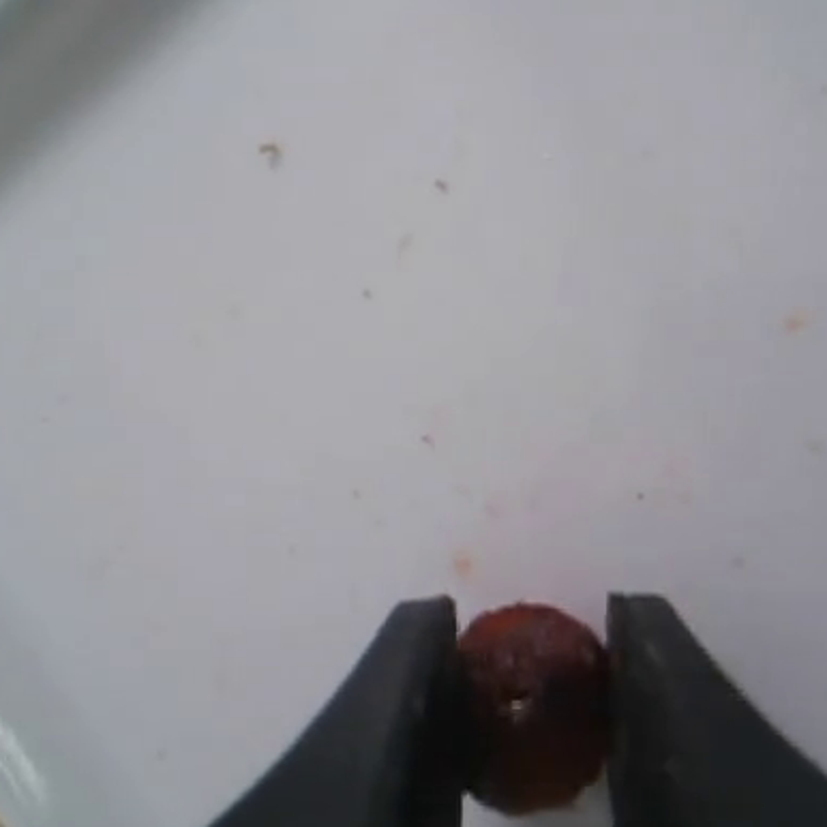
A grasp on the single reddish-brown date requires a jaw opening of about 14 mm.
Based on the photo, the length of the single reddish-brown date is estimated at 20 mm.
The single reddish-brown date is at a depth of 103 mm.
